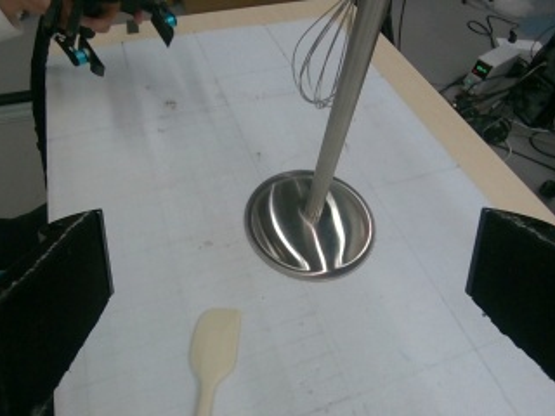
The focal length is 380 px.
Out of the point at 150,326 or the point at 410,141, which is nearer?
the point at 150,326

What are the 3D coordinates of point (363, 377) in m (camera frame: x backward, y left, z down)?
(-0.340, -0.075, 0.150)

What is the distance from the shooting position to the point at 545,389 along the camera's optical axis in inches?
13.84

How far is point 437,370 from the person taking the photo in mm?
351

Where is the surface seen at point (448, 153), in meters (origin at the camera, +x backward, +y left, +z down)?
(-0.526, -0.229, -0.074)

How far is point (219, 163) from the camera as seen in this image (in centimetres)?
47.1

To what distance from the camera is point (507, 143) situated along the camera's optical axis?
1.505 metres

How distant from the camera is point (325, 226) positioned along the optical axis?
1.386 feet

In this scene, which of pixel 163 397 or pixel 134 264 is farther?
pixel 134 264

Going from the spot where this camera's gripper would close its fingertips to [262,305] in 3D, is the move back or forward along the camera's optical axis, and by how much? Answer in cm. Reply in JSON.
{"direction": "forward", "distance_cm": 25.6}

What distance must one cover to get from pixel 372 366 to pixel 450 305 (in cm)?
10.7

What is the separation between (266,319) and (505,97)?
5.327ft

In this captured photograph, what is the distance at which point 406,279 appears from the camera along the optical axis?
40.2 cm

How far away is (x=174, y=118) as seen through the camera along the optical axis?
512 millimetres

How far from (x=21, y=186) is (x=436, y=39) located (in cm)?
193.7

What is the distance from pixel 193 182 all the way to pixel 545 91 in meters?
1.547

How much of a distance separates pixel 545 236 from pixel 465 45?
7.099 feet

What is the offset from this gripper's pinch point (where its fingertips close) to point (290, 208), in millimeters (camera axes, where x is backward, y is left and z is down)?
(-320, -14, -5)

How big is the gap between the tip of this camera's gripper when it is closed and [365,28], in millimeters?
193

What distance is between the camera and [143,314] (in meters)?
0.351

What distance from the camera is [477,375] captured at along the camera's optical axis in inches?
13.87

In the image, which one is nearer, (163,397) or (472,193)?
(163,397)

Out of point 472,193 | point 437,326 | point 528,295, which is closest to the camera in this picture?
point 528,295

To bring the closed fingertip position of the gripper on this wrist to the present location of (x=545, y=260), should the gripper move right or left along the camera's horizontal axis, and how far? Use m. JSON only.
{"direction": "right", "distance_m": 0.051}

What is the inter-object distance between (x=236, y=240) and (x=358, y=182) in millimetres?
171

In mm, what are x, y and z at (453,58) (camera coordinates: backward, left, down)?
(-1822, -819, -703)

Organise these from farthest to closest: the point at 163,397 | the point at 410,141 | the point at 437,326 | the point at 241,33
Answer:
1. the point at 241,33
2. the point at 410,141
3. the point at 437,326
4. the point at 163,397
